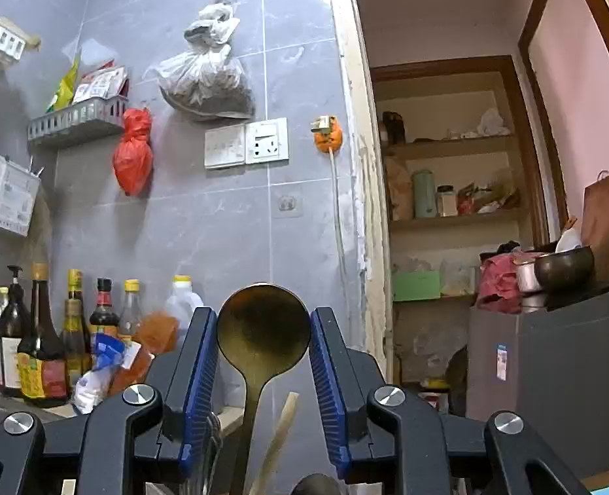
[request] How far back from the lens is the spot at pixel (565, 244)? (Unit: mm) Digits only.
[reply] 1082
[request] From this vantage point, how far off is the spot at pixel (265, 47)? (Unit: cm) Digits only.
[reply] 78.1
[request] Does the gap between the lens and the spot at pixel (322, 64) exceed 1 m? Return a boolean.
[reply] False
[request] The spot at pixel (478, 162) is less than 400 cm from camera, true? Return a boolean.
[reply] True
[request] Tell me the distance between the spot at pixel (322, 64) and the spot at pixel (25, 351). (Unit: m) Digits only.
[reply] 0.799
